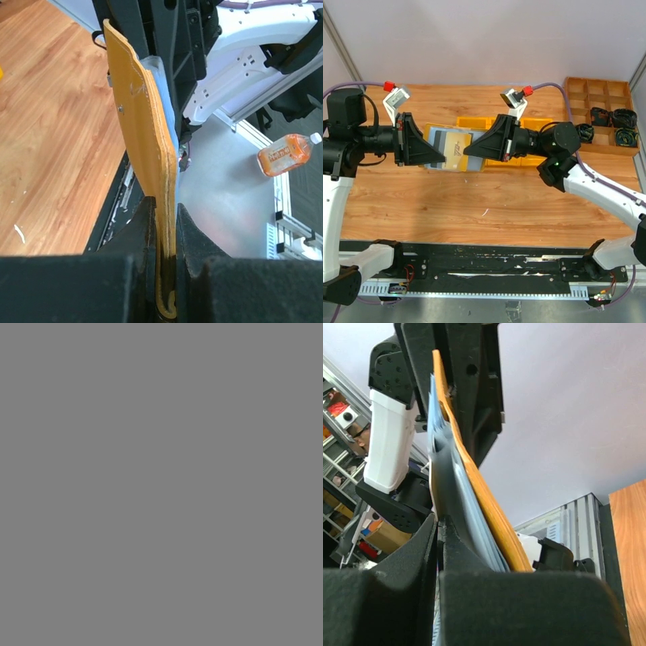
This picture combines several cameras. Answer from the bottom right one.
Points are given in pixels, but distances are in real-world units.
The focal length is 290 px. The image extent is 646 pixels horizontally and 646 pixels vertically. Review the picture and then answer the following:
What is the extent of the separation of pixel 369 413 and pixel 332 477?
3.932m

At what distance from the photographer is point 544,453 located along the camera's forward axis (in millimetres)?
734

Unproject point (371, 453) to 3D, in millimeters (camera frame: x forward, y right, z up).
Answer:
(406, -164, 46)

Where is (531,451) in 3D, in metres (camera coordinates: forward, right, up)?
(0.738, 0.114, 0.083)

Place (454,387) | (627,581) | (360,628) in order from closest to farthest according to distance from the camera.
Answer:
(360,628)
(454,387)
(627,581)

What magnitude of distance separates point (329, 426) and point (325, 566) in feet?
13.251

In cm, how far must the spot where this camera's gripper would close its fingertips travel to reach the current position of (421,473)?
37.2

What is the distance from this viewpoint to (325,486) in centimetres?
407.4

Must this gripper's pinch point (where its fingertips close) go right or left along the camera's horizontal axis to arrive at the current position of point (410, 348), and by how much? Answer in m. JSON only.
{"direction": "left", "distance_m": 0.028}

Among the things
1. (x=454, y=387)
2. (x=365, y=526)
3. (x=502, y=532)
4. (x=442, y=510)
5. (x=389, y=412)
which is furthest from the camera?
(x=365, y=526)

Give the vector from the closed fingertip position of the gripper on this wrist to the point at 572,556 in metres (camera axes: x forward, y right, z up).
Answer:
(0.369, 0.173, -0.106)

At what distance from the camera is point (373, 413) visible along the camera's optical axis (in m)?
0.353

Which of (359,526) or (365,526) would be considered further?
(365,526)

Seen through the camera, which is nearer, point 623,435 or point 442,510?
point 442,510

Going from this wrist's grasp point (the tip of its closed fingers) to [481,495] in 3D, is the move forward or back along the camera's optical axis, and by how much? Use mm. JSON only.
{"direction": "back", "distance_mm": 27}

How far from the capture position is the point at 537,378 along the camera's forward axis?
0.629 m

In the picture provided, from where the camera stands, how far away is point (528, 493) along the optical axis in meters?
0.820

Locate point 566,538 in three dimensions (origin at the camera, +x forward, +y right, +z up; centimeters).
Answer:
(71.5, 19.4, -12.9)

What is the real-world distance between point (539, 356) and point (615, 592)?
0.472 m

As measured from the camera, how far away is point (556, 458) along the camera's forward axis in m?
0.734

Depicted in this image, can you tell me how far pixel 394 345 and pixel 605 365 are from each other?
0.452 meters

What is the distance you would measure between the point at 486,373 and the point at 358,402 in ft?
2.028

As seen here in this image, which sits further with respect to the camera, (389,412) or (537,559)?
(537,559)

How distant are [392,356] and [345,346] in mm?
479

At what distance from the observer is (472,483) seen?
4.84 inches

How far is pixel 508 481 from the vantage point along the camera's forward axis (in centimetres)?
81.0

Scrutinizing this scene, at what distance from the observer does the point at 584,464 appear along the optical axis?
2.387 feet
